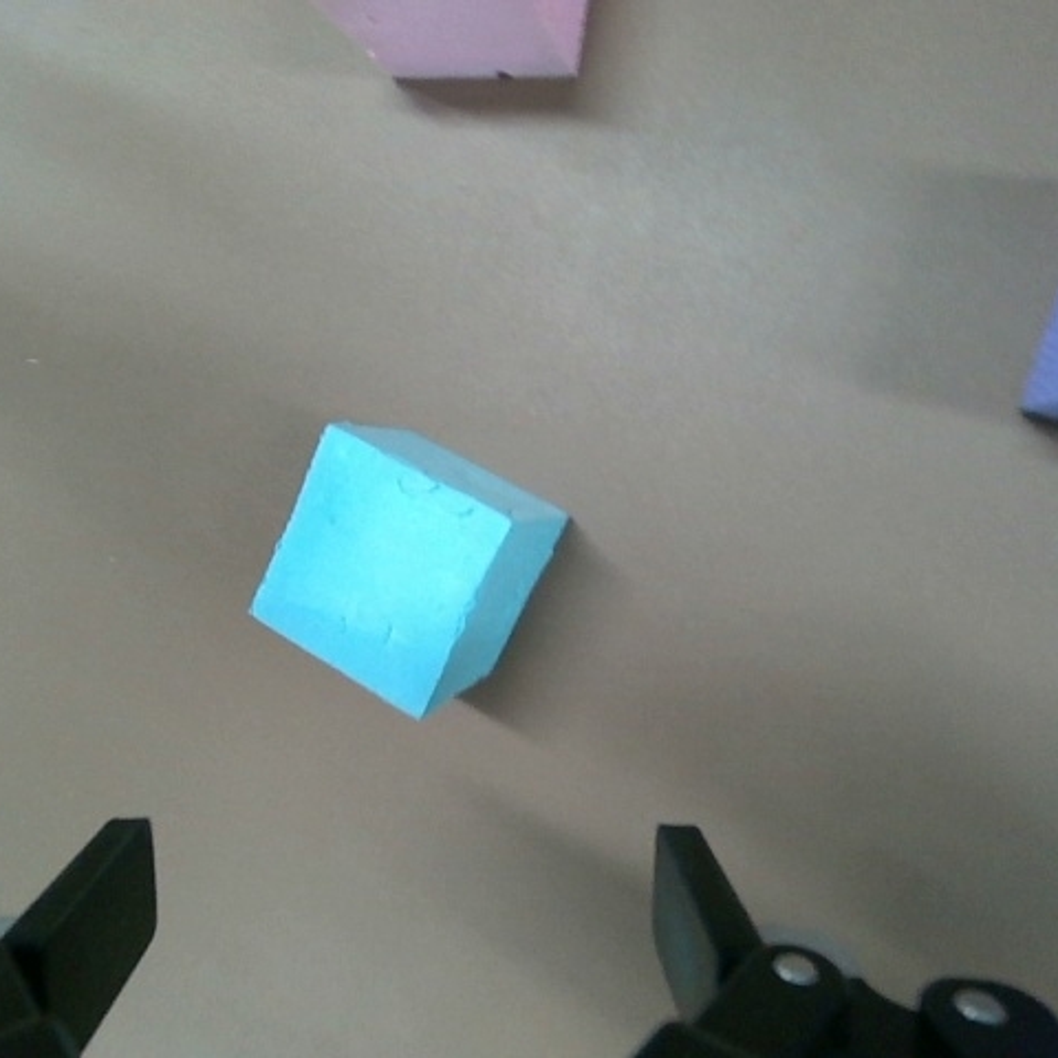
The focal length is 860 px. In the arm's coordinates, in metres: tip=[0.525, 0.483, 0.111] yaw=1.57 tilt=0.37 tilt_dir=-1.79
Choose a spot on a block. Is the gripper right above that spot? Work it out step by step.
Block: pixel (411, 556)
Spot straight below the gripper: (567, 699)
Error right in the image ~ -0.027 m
Error up in the image ~ 0.051 m
Image right, in the arm's axes = (cos(yaw), sin(yaw)) = (cos(1.57), sin(1.57)) = (0.001, 1.000)
Image up, in the arm's axes = (-sin(yaw), cos(yaw)) = (-1.000, 0.001)
Move = error right * image right + error up * image up = -0.027 * (0.001, 1.000) + 0.051 * (-1.000, 0.001) = (-0.051, -0.027) m
New position = tip + move = (0.525, 0.483) + (-0.051, -0.027) = (0.474, 0.456) m
Distance to move = sqrt((-0.051)**2 + (-0.027)**2) = 0.058 m
Lined up (within 0.02 m)? 0.058 >= 0.02, so no
